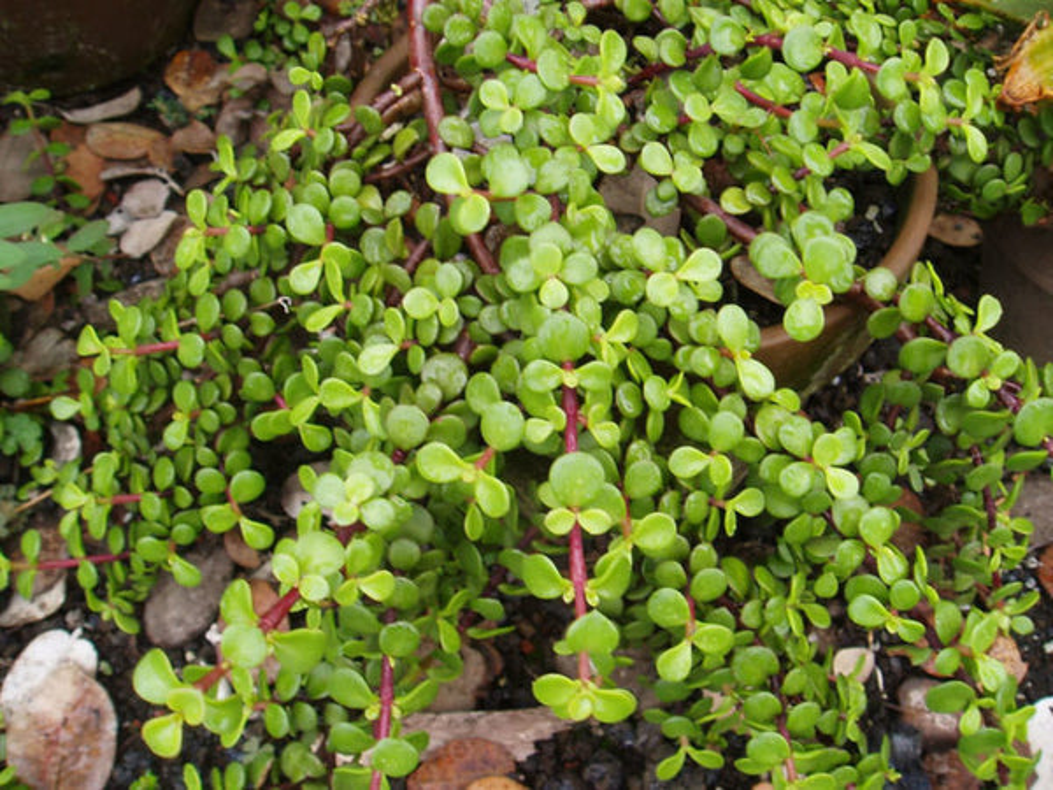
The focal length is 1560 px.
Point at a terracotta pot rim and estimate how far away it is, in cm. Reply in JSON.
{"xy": [890, 260], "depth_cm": 51.3}
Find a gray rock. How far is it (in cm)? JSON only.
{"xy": [186, 603], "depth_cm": 58.5}
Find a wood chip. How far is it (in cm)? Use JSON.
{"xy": [490, 727], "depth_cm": 56.6}
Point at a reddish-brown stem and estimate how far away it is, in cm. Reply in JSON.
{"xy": [574, 531], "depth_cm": 41.8}
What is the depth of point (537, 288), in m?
0.442
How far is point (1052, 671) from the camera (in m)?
0.582
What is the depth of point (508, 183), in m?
0.433
